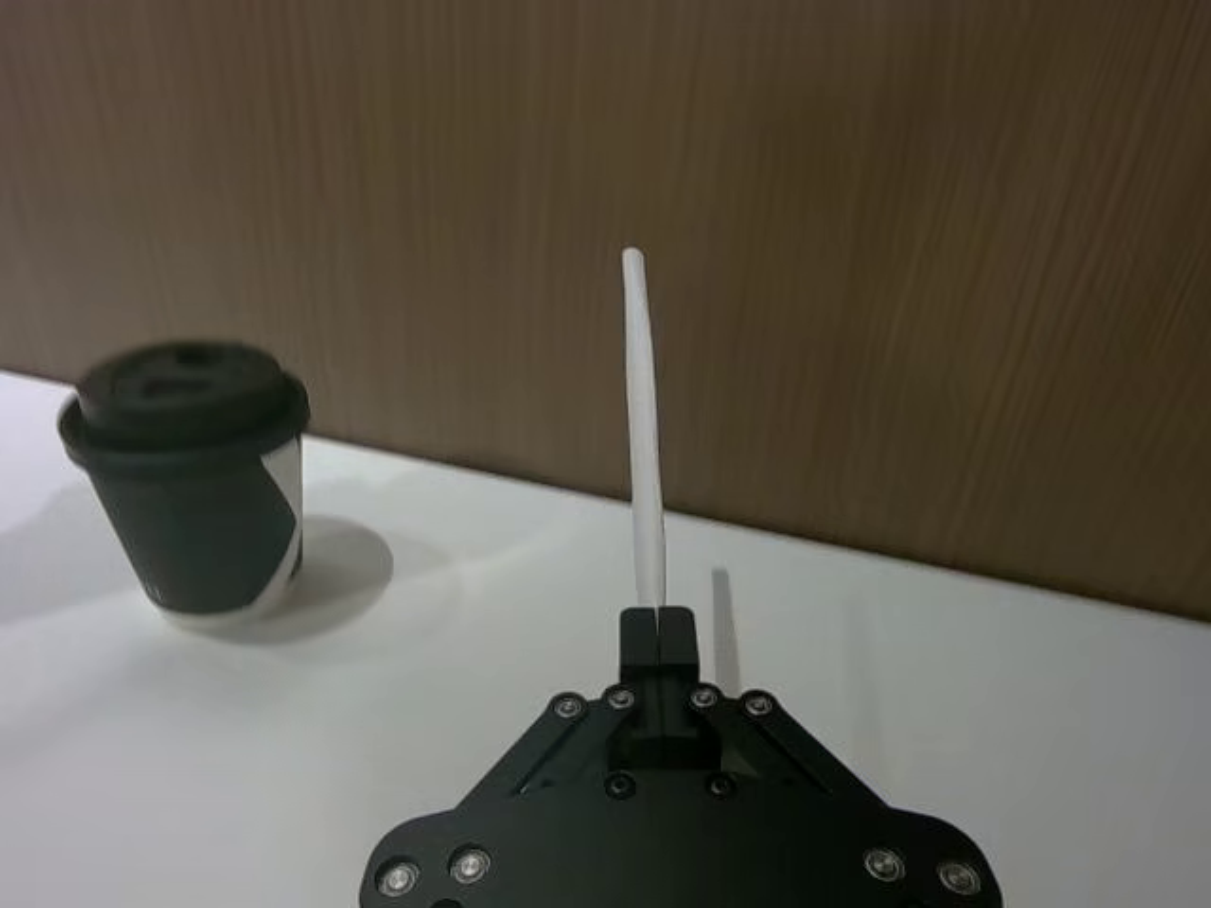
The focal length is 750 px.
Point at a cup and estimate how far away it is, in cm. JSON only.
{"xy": [182, 430], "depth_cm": 26.7}
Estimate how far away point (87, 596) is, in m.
0.330
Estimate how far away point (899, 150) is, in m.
0.310
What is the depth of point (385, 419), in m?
0.452
